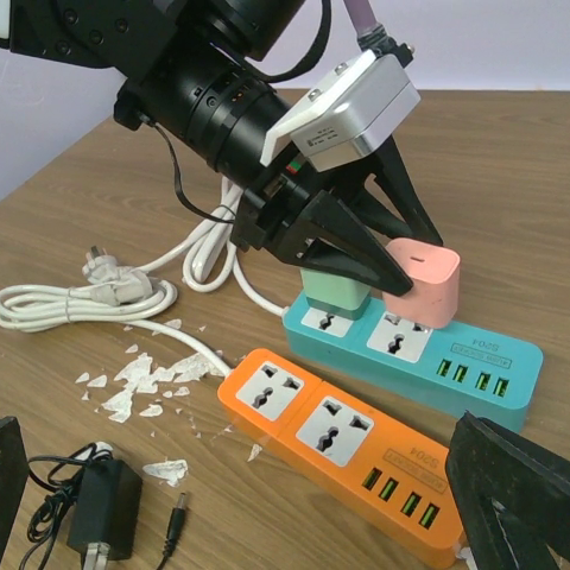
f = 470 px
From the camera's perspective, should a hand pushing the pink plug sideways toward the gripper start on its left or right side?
right
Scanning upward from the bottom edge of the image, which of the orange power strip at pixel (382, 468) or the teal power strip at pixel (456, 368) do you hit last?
the teal power strip
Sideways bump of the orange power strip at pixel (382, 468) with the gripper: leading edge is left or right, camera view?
right
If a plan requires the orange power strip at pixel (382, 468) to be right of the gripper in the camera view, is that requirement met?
yes
